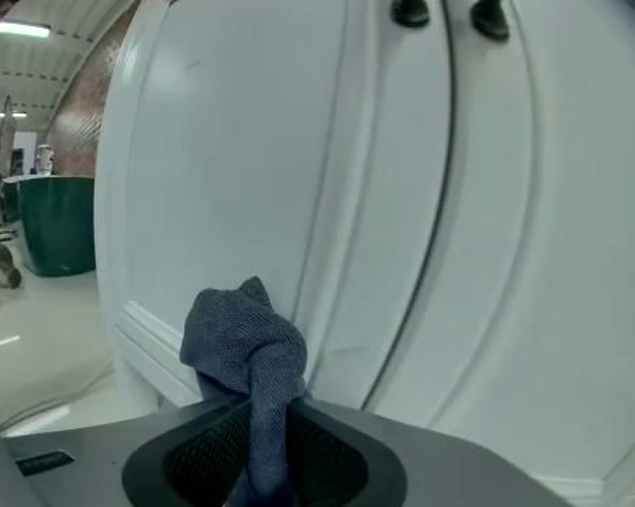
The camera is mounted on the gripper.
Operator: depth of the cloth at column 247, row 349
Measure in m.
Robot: 0.091 m
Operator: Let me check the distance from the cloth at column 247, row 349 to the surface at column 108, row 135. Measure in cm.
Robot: 29.5 cm
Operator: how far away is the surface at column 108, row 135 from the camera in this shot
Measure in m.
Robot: 0.161 m
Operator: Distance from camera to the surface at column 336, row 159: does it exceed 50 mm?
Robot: yes
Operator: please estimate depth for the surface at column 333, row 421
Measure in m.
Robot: 0.070 m
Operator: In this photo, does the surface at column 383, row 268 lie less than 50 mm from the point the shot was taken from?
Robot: no
